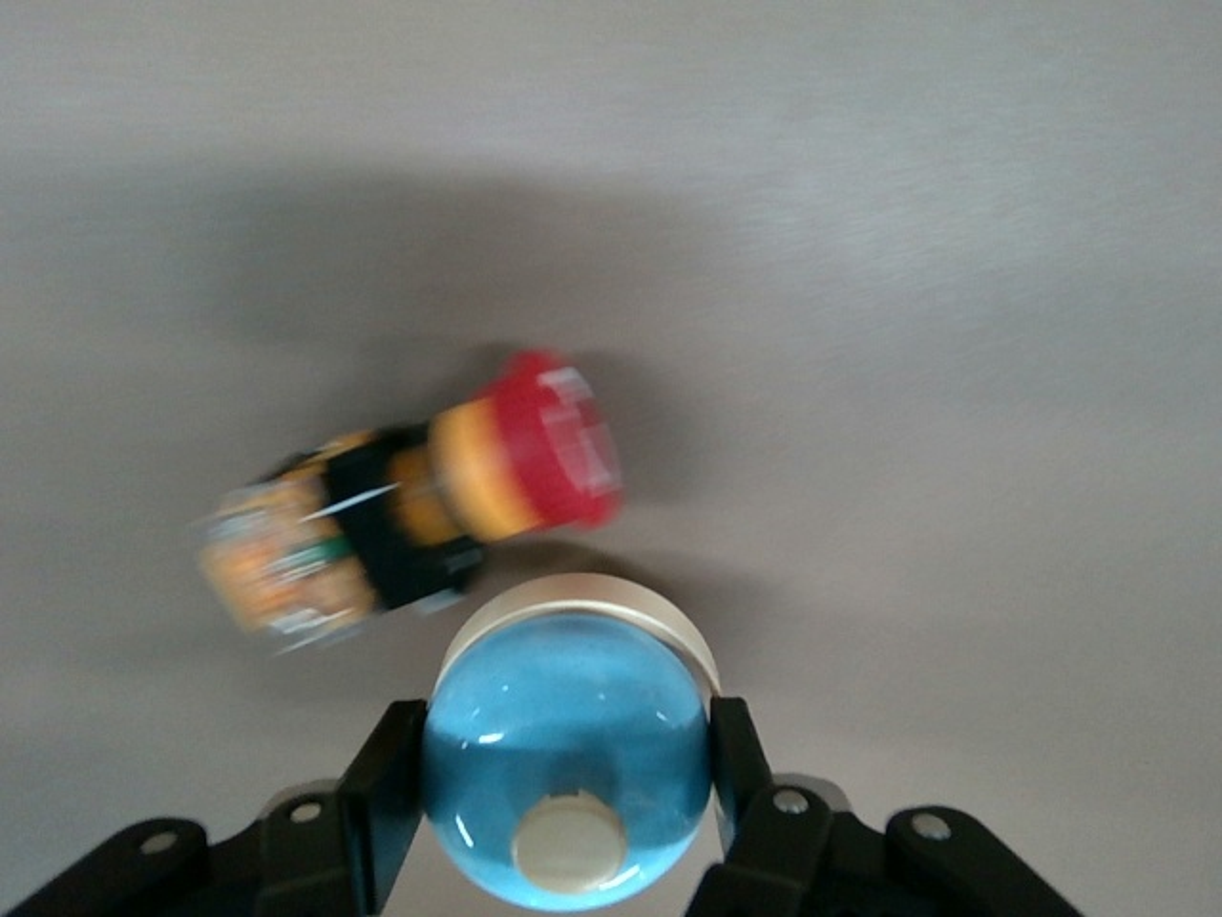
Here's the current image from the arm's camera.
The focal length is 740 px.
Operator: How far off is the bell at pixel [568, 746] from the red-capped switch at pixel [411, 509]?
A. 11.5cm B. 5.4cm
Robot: B
